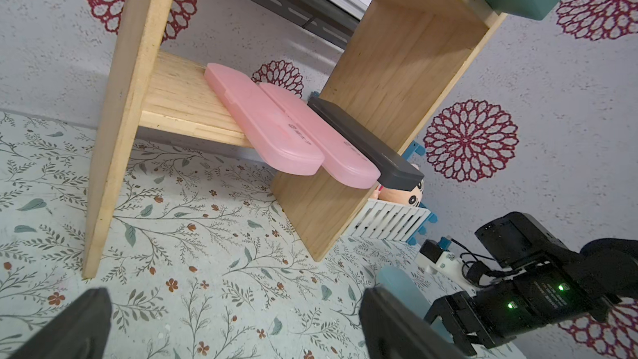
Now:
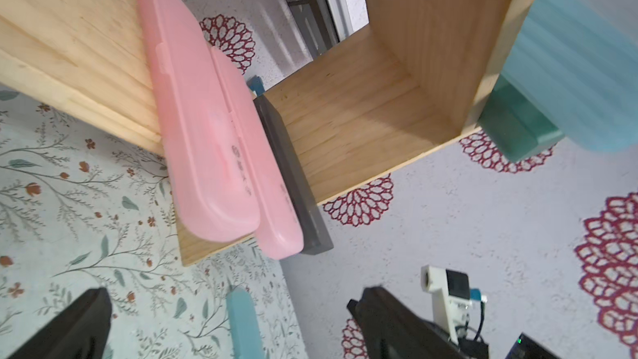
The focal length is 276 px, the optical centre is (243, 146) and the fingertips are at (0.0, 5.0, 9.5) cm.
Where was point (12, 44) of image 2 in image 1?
[171, 114]
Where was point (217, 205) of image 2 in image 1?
[288, 150]
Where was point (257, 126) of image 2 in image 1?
[312, 115]
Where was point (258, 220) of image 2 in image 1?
[323, 156]
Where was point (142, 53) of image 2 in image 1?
[219, 102]
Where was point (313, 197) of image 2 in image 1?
[389, 148]
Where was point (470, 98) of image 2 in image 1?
out of view
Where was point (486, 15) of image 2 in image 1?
out of view
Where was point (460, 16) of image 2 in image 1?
out of view
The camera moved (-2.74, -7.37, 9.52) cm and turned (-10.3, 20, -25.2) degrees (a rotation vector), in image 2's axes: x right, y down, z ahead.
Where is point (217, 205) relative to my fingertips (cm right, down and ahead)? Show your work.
Same point in image 1: (288, 150)
Lens distortion: small
Corrected for the turn = (288, 150) rotated by (10.3, -20, 25.2) degrees = (198, 99)
Parallax in y = 99 - 205 = -106 px
Pixels from centre = 99 - 146 = -47 px
Depth = (focal length · move down - pixels from centre · move ahead) / parallax = (276 · (-7.37) - (-47) · 9.52) / (-106) = (-2034.12 - (-447.44)) / (-106) = -1586.68 / (-106) = 15.0 cm
Right of the camera ≈ -1.4 cm
Down from the camera ≈ 3.0 cm
Offset = (right, down, depth) - fingertips = (-1.4, 3.0, 15.0) - (0.0, 5.0, 9.5) = (-1.4, -2.0, 5.5) cm
Is that point where the fingertips would close? no
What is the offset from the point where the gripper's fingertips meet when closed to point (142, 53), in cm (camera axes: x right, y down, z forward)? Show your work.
Same point in image 1: (219, 102)
Lens distortion: small
Corrected for the turn = (219, 102) rotated by (10.3, -20, 25.2) degrees = (151, 14)
Parallax in y = 14 - 53 = -39 px
Pixels from centre = 14 - 146 = -132 px
Depth = (focal length · move down - pixels from centre · move ahead) / parallax = (276 · (-7.37) - (-132) · 9.52) / (-39) = (-2034.12 - (-1256.64)) / (-39) = -777.48 / (-39) = 19.9 cm
Right of the camera ≈ -7.3 cm
Down from the camera ≈ -6.3 cm
Offset = (right, down, depth) - fingertips = (-7.3, -6.3, 19.9) - (0.0, 5.0, 9.5) = (-7.3, -11.3, 10.4) cm
Is that point where the fingertips would close? no
